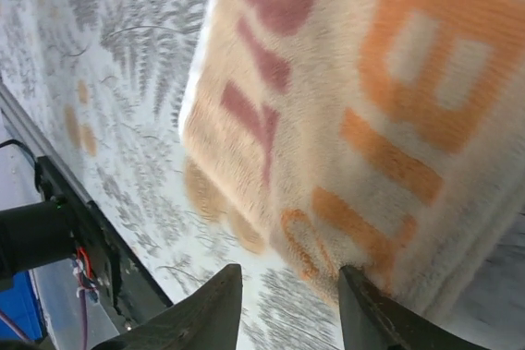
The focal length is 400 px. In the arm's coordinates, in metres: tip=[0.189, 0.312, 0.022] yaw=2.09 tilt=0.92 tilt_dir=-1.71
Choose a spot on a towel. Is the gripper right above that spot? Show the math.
Towel: pixel (384, 115)
Spot straight below the gripper: (325, 256)
Error right in the picture ≈ 0.022 m
Error up in the picture ≈ 0.057 m
Picture right, in the arm's axes = (cos(yaw), sin(yaw)) = (cos(2.09), sin(2.09)) = (-0.496, 0.868)
Picture up, in the arm's axes = (-sin(yaw), cos(yaw)) = (-0.868, -0.496)
Move = error right × picture right + error up × picture up = 0.022 × (-0.496, 0.868) + 0.057 × (-0.868, -0.496) = (-0.060, -0.009) m
Goal = tip + move = (0.189, 0.312) + (-0.060, -0.009) = (0.129, 0.303) m
Distance to move = √((-0.060)² + (-0.009)²) = 0.061 m
Lined up (within 0.02 m)? 0.061 ≥ 0.02, so no
